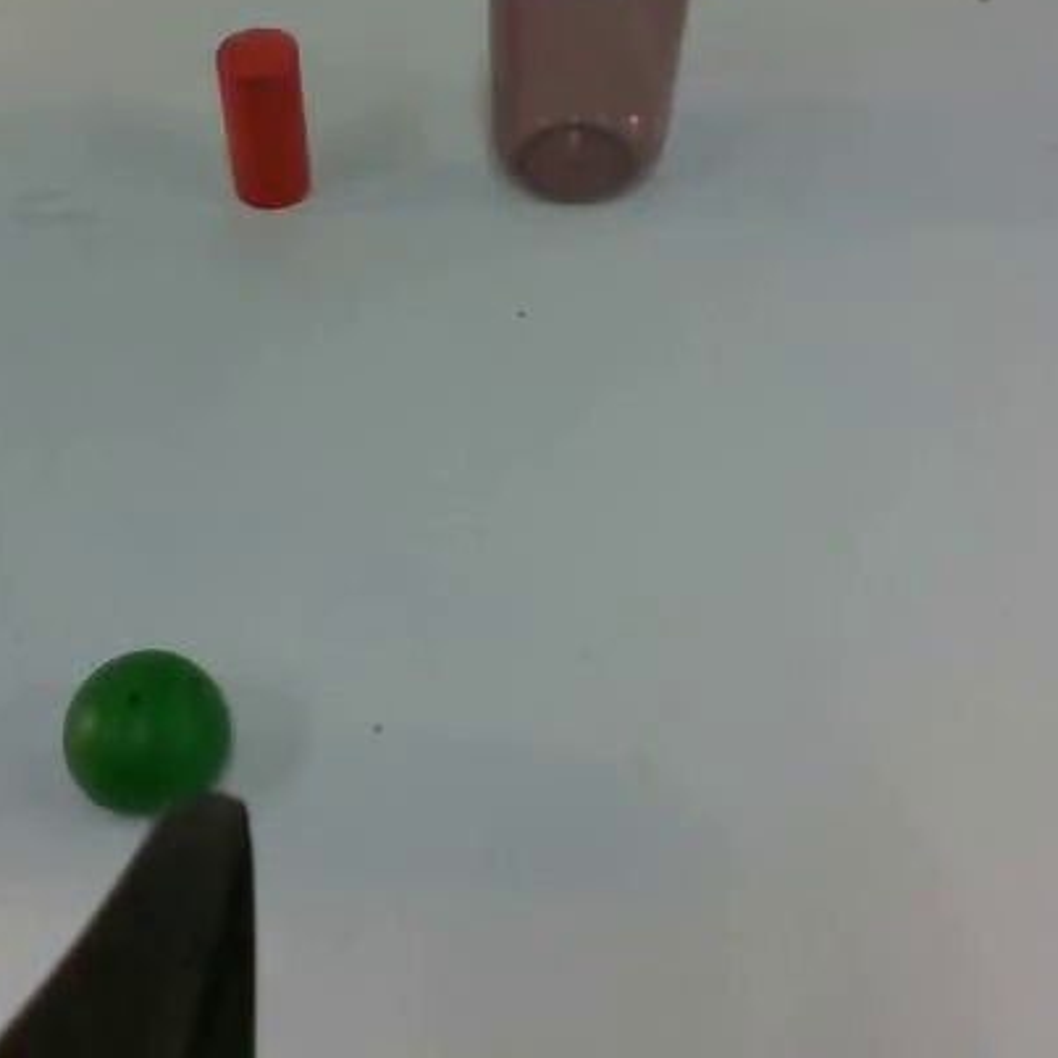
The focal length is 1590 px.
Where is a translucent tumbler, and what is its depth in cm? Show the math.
Location: (589, 35)
Opposite edges: (489, 35), (683, 35)
Size in the image = 683 - 489 = 194 px
Actual size: about 6.4 cm
Distance = focal length * actual size / size in the image = 1590 * 6.4 / 194 = 52.5 cm
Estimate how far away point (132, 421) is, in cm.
52.7
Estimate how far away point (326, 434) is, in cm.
51.8
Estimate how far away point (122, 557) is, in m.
0.49
